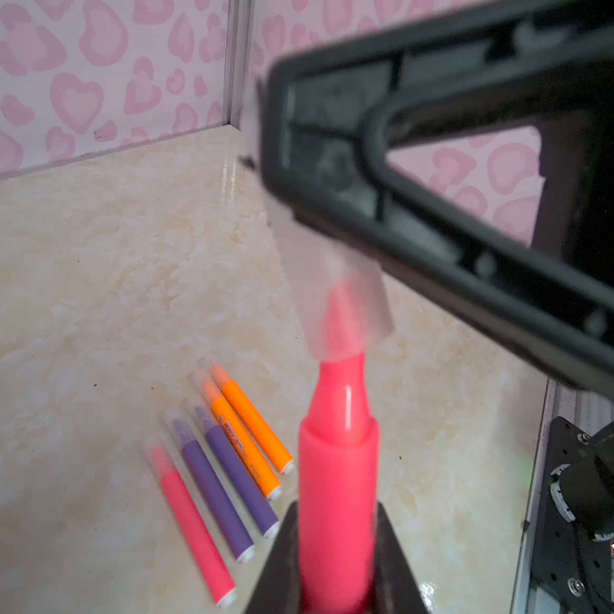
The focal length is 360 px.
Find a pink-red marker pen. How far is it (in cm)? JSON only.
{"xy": [217, 578], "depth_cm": 25.3}
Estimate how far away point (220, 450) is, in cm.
30.8
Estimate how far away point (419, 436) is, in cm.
38.7
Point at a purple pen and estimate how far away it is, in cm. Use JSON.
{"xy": [235, 534], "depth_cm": 27.3}
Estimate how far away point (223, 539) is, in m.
0.278
